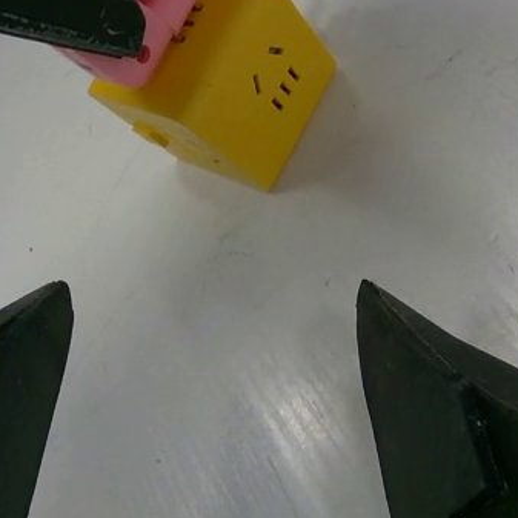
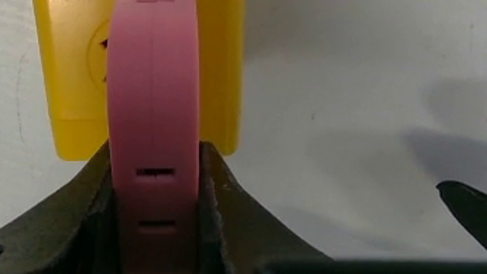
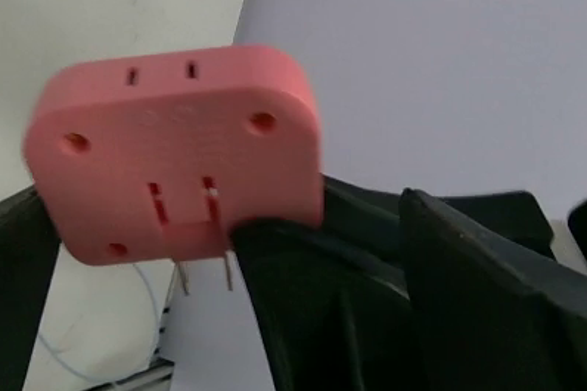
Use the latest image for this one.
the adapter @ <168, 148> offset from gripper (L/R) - left 0.5 inches
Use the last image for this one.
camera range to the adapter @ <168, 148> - 4.8 inches
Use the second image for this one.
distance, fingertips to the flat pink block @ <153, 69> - 2.2 inches
